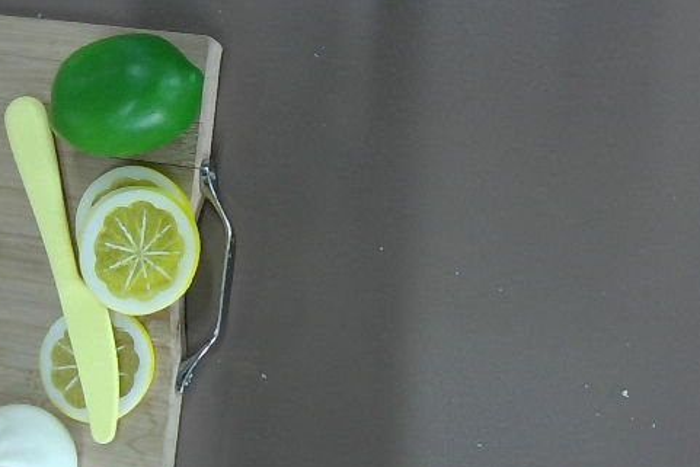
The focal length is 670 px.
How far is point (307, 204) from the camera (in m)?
0.34
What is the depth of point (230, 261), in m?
0.34
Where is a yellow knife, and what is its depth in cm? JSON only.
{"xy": [25, 117], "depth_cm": 33.0}
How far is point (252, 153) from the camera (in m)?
0.34
